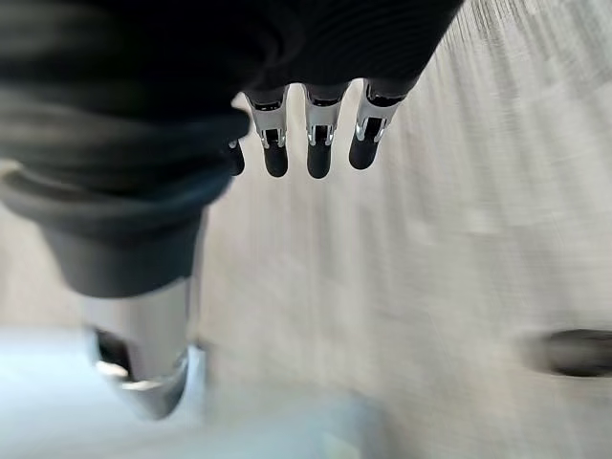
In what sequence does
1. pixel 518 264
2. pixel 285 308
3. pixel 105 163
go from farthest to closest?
pixel 285 308, pixel 518 264, pixel 105 163

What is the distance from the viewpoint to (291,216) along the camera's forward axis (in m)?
0.893

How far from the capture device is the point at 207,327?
3.323 feet

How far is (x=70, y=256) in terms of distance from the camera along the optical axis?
1.93 inches

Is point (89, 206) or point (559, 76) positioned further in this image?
point (559, 76)

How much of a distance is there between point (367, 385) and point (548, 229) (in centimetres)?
45.4

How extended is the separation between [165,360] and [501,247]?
25.74 inches

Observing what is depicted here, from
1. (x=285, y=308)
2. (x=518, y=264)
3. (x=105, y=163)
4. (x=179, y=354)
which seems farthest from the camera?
(x=285, y=308)

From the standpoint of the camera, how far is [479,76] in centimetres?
66.3

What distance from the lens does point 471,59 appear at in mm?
681

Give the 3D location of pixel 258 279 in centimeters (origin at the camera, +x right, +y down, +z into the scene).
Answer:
(-10.1, 10.8, 91.8)

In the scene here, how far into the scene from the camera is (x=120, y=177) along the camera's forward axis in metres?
0.048

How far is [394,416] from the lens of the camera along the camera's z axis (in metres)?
0.602

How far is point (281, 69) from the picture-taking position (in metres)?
0.078

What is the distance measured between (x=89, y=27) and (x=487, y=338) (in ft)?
2.181

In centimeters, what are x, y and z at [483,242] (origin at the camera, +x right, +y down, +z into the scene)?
(37.2, -0.4, 58.7)

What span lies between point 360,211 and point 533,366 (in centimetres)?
44.6

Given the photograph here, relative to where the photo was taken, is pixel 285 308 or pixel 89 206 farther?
pixel 285 308

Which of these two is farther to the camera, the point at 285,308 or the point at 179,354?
the point at 285,308

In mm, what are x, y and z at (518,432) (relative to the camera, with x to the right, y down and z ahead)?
(372, 309, 491)

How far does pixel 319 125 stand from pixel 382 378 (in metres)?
0.617

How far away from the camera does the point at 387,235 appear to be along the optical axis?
0.698m

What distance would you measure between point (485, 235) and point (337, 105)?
0.580 m
